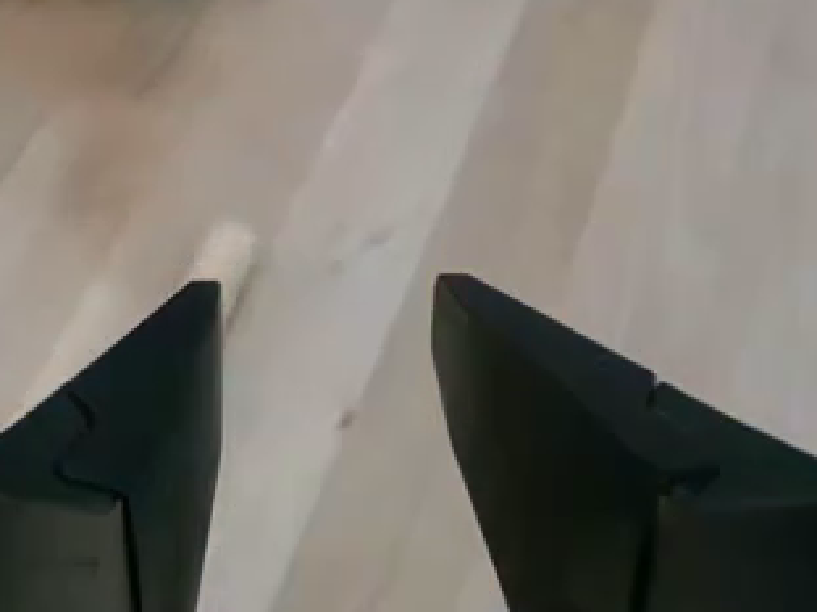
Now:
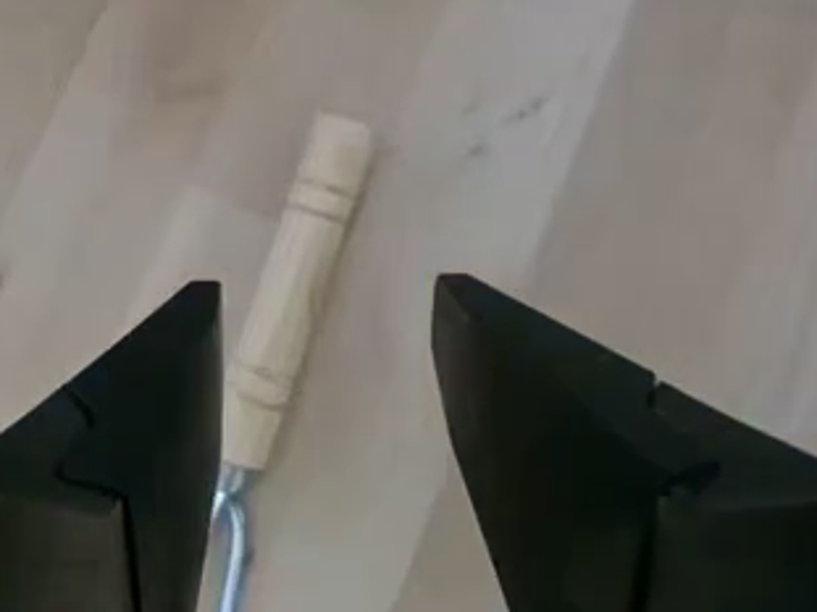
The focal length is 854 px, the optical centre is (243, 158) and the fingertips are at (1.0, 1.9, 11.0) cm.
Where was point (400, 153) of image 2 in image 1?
[271, 269]
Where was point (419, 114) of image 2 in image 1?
[290, 237]
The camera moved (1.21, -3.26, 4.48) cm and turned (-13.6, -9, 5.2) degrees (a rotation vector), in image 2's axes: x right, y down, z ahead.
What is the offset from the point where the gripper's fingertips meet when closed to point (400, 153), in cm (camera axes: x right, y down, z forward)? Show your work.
Same point in image 1: (271, 269)
Lens distortion: small
Without the rotation = (271, 269) rotated by (13.6, 9, -5.2) degrees = (408, 56)
Disparity in y = 56 - 153 = -97 px
Pixels from centre = 56 - 158 = -102 px
Depth = (focal length · move down - pixels from centre · move ahead) / disparity = (854 · (-3.26) - (-102) · 4.48) / (-97) = (-2784.04 - (-456.96)) / (-97) = -2327.08 / (-97) = 24.0 cm
Right of the camera = (x - centre x) · depth / focal length = (400 - 243) · 24.0 / 854 = 4.4 cm
Down from the camera = (y - centre y) · depth / focal length = (153 - 158) · 24.0 / 854 = -0.1 cm
From the fingertips = (right, down, depth) - fingertips = (4.4, -0.1, 24.0) - (1.0, 1.9, 11.0) = (3.4, -2.0, 13.0) cm
Between the fingers? no
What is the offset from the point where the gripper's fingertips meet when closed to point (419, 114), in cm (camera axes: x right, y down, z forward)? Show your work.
Same point in image 1: (290, 237)
Lens distortion: small
Without the rotation = (290, 237) rotated by (13.6, 9, -5.2) degrees = (426, 22)
Disparity in y = 22 - 114 = -92 px
Pixels from centre = 22 - 158 = -136 px
Depth = (focal length · move down - pixels from centre · move ahead) / disparity = (854 · (-3.26) - (-136) · 4.48) / (-92) = (-2784.04 - (-609.28)) / (-92) = -2174.76 / (-92) = 23.6 cm
Right of the camera = (x - centre x) · depth / focal length = (419 - 243) · 23.6 / 854 = 4.9 cm
Down from the camera = (y - centre y) · depth / focal length = (114 - 158) · 23.6 / 854 = -1.2 cm
From the fingertips = (right, down, depth) - fingertips = (4.9, -1.2, 23.6) - (1.0, 1.9, 11.0) = (3.9, -3.1, 12.6) cm
Between the fingers? no
